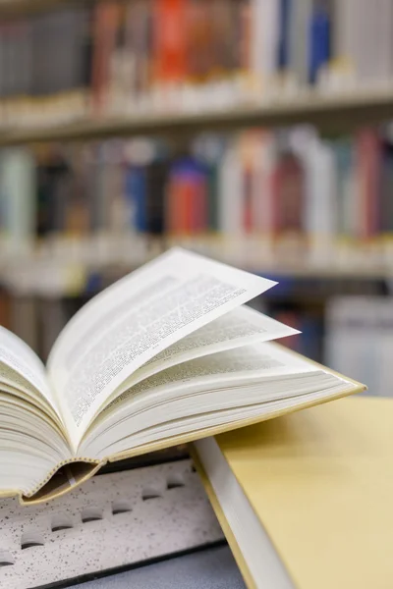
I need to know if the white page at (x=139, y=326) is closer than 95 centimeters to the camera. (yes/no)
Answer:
yes
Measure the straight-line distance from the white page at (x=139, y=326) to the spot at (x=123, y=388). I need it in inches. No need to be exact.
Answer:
3 inches
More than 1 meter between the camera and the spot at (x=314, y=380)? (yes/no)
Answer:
no
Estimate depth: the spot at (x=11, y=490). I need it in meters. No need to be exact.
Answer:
0.46 meters
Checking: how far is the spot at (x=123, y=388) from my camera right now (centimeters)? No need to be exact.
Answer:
48 centimeters
